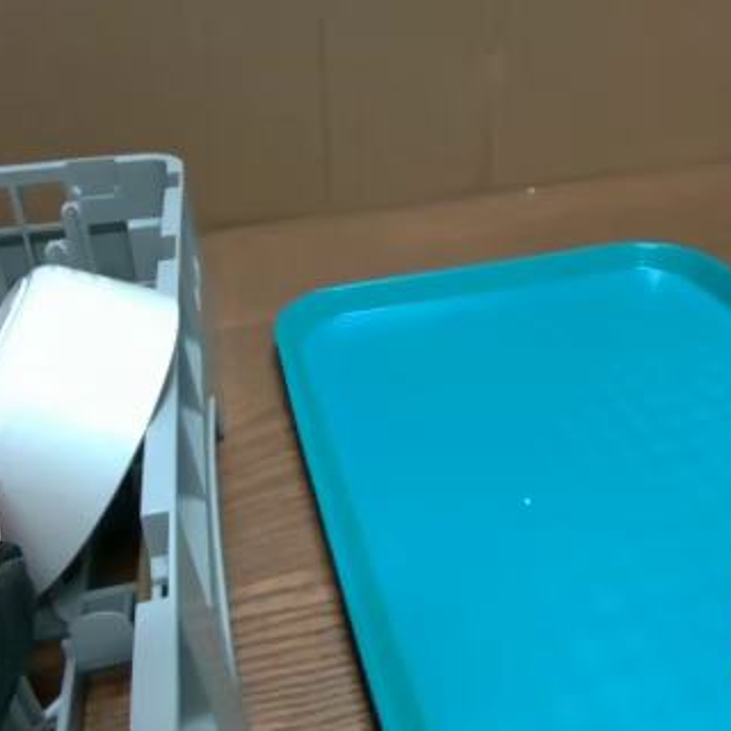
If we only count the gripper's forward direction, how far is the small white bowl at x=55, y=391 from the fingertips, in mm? 119 millimeters along the approach axis.
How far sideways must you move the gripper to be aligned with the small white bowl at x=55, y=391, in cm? 10.0 centimeters left, more or less.
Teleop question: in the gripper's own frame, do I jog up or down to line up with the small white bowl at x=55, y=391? Go down.
